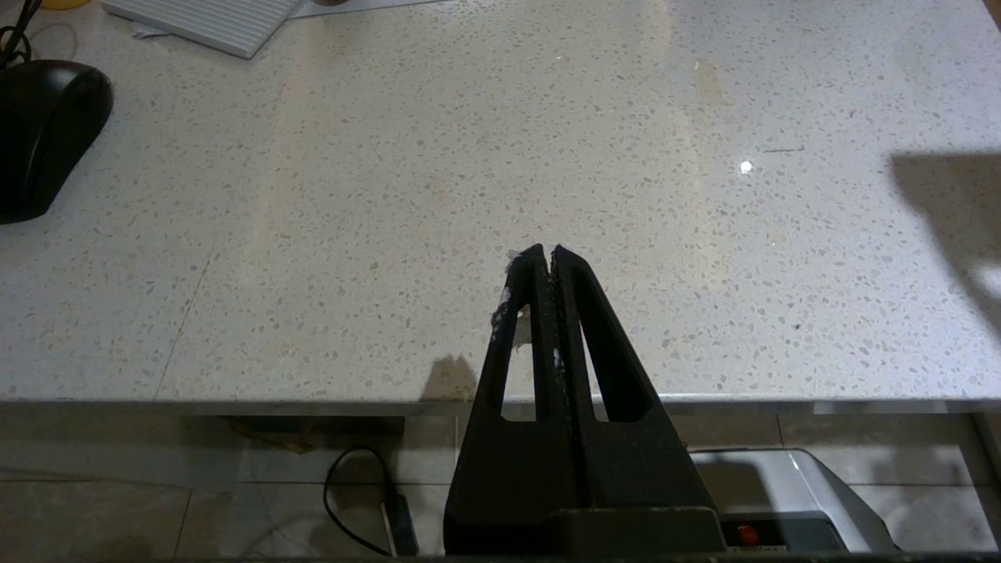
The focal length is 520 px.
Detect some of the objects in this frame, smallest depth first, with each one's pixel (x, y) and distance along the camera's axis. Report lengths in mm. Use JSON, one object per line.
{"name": "black computer mouse", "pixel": [52, 111], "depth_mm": 312}
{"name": "black power adapter", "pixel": [397, 517], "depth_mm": 1055}

